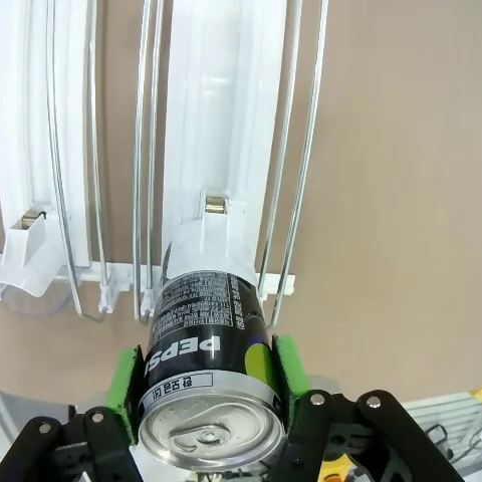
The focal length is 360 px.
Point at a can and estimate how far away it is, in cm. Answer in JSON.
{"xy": [210, 402], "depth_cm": 11.3}
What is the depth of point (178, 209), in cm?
23.2
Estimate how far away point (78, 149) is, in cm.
21.4
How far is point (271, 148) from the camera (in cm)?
21.8
